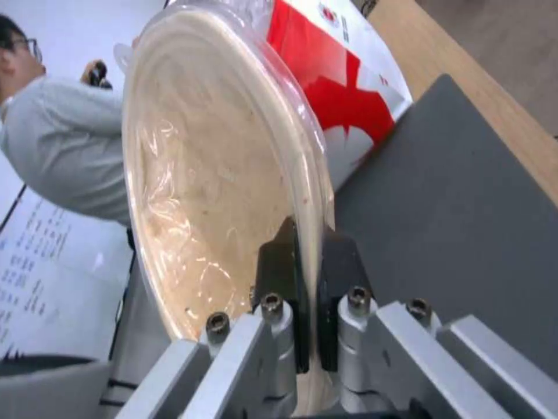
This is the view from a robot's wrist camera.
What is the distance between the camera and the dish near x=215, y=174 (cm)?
Approximately 17.8 cm.
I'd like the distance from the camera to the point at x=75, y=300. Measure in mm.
Around 2111 mm.
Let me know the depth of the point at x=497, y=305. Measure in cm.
Somewhere near 31.5 cm.
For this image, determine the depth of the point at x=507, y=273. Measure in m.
It's roughly 0.316 m from the lens.
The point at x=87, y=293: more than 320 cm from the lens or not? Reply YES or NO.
NO
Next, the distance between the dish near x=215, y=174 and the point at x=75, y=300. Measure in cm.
Looks like 250.3 cm.
